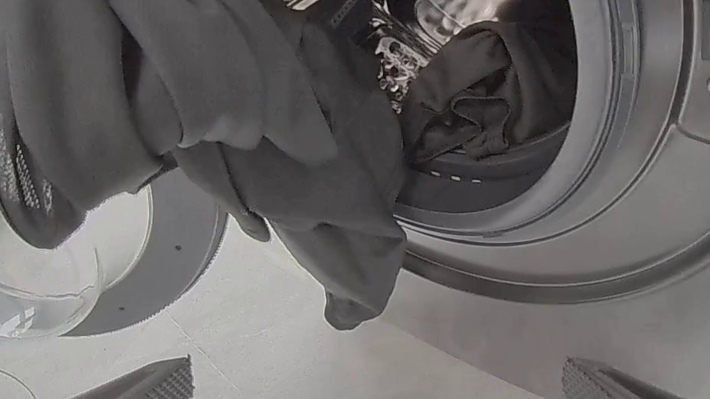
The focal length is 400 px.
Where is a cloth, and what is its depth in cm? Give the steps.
Pixel: (498, 86)
Edges: (482, 23), (492, 155)
Size in the image = sqrt((492 - 482)^2 + (155 - 23)^2) = 132 px
True size: about 10.2 cm
Distance from the camera = focal length * true size / size in the image = 400 * 10.2 / 132 = 30.9 cm
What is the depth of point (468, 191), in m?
0.300
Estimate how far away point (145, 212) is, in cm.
38.5
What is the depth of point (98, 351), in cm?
80.4
